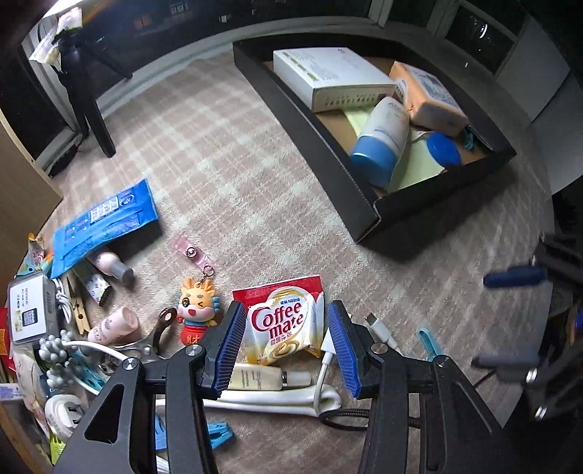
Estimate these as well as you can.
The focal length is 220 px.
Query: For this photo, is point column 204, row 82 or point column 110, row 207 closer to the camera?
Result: point column 110, row 207
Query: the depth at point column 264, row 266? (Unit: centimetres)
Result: 16.3 cm
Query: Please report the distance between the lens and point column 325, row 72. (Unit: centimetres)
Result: 19.4 cm
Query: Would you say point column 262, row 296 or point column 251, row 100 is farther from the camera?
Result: point column 251, row 100
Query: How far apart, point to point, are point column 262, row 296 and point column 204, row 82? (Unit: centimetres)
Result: 29.6 cm
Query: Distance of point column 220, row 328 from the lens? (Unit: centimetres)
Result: 9.2 cm
